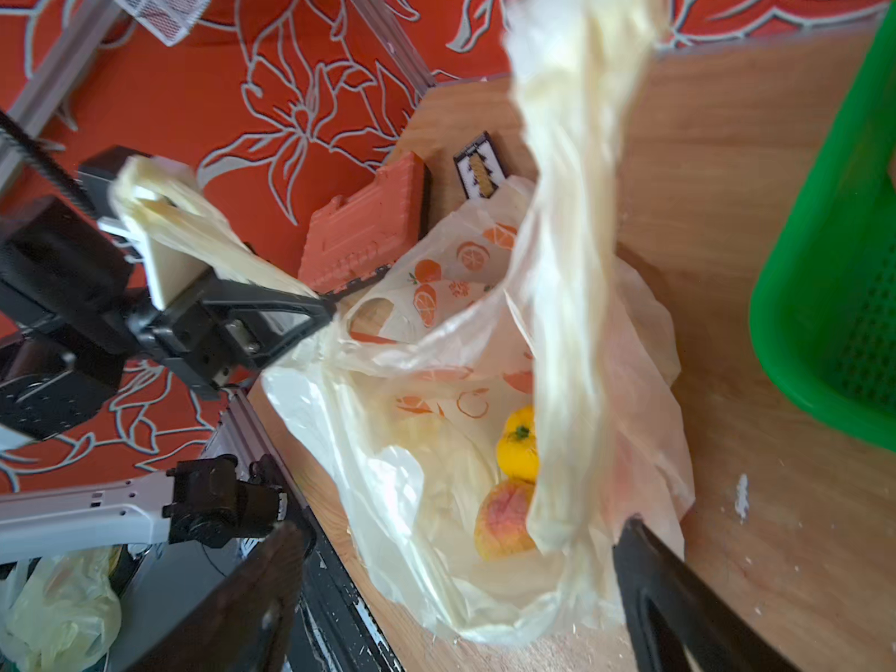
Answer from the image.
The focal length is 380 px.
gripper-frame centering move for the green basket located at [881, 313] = right 30 centimeters / down 2 centimeters
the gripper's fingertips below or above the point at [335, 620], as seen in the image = above
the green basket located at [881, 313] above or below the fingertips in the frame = above
